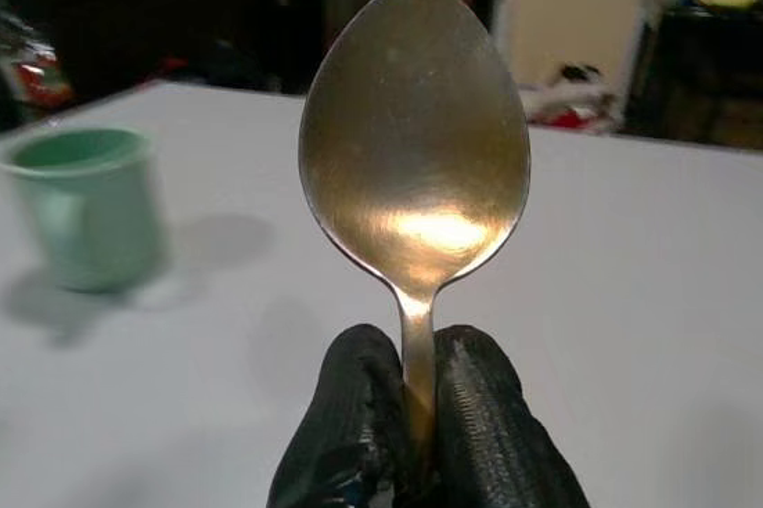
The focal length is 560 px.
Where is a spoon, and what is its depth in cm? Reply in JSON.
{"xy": [413, 143], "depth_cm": 11.5}
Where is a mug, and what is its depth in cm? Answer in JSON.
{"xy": [81, 180], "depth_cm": 29.7}
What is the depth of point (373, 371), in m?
0.082
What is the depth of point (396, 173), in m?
0.114
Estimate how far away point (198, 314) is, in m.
0.330
